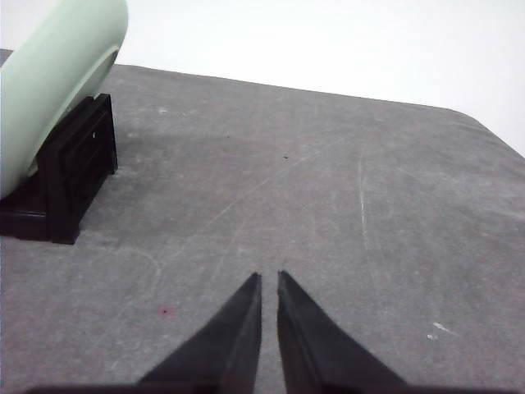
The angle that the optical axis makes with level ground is 34 deg.
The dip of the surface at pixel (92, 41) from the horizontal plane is 82 deg.
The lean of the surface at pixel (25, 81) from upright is 4 deg.
